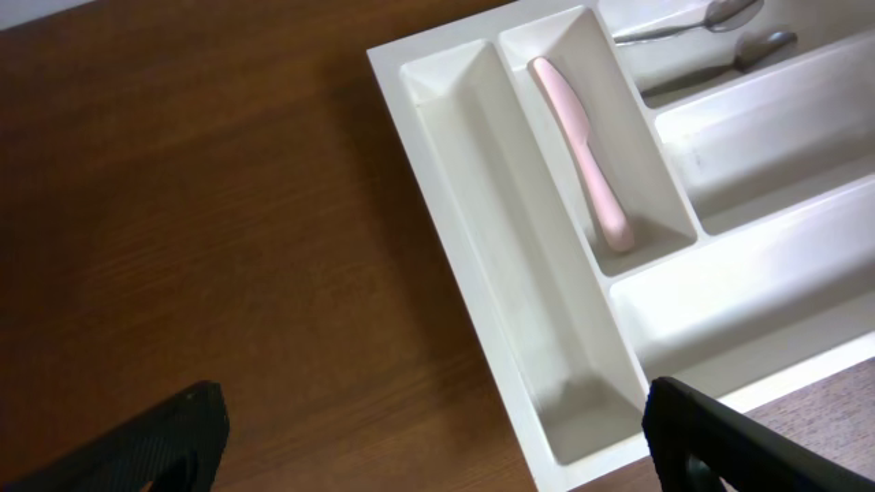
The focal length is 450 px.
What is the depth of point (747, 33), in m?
0.391
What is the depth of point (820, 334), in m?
0.326
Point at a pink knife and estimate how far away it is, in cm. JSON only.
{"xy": [563, 100], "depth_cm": 37.1}
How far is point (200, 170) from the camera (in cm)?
35.5
